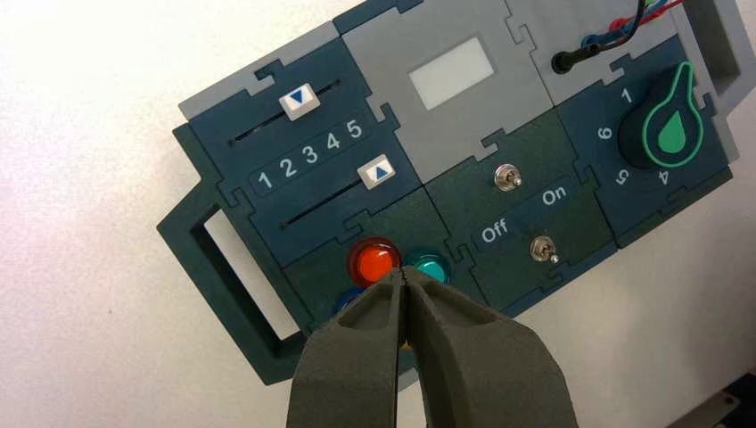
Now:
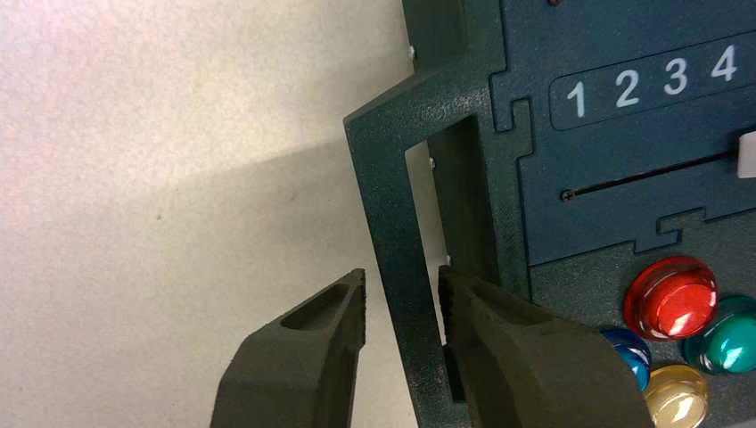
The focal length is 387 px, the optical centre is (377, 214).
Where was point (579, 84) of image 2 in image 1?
[262, 173]
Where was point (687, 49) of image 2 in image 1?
[309, 141]
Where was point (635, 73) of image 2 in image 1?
[288, 160]
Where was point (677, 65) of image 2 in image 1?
[307, 149]
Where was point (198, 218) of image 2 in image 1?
[140, 305]
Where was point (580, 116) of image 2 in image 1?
[270, 187]
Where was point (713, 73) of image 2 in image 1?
[328, 147]
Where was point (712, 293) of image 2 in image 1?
[395, 252]
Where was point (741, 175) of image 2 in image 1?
[368, 188]
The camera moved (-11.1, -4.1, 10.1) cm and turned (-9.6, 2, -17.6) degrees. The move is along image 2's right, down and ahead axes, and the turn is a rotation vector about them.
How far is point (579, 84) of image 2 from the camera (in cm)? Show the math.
Match in image 1: (262, 173)
Lens distortion: small
With the camera's turn undone = (262, 173) rotated by (9.6, -2, 17.6) degrees = (271, 69)
Parallax in x = 271 - 579 = -308 px
Pixels from centre = 271 - 377 = -106 px
Depth = (focal length · move right - pixels from centre · move ahead) / parallax = (387 · (-11.1) - (-106) · 10.1) / (-308) = (-4295.7 - (-1070.6)) / (-308) = -3225.1 / (-308) = 10.5 cm
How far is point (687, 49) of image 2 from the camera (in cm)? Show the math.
Match in image 1: (309, 141)
Lens distortion: small
With the camera's turn undone = (309, 141) rotated by (9.6, -2, 17.6) degrees = (328, 51)
Parallax in x = 328 - 687 = -359 px
Pixels from centre = 328 - 377 = -49 px
Depth = (focal length · move right - pixels from centre · move ahead) / parallax = (387 · (-11.1) - (-49) · 10.1) / (-359) = (-4295.7 - (-494.9)) / (-359) = -3800.8 / (-359) = 10.6 cm
